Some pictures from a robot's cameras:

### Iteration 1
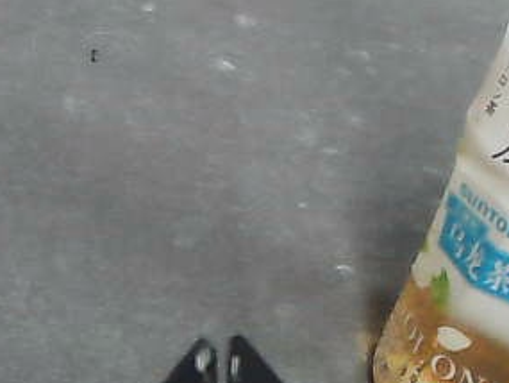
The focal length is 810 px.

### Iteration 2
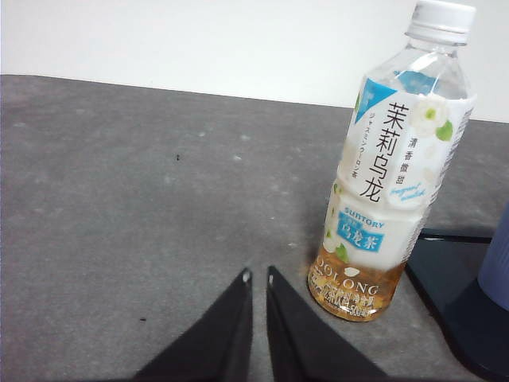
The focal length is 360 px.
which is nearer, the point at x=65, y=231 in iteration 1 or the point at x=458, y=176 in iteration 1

The point at x=458, y=176 in iteration 1.


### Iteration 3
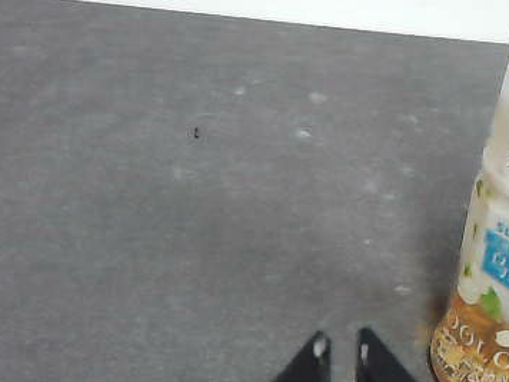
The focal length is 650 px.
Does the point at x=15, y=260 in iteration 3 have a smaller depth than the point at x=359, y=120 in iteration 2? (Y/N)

N.

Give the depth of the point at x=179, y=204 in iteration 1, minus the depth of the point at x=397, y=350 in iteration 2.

0.096 meters.

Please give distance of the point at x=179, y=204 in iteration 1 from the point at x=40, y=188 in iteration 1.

0.060 meters.

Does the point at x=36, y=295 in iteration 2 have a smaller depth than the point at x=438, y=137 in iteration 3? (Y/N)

Y.

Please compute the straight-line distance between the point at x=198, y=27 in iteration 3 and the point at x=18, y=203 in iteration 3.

0.341 meters.

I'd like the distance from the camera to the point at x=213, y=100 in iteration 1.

0.437 meters.

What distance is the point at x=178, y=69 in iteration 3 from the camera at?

0.572 meters.

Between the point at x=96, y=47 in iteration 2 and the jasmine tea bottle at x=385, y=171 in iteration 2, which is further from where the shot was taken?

The point at x=96, y=47 in iteration 2.

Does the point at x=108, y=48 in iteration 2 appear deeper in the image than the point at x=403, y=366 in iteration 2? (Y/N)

Y.

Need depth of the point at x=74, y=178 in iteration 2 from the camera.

0.386 meters.

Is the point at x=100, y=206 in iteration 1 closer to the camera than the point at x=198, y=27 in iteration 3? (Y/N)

Y.

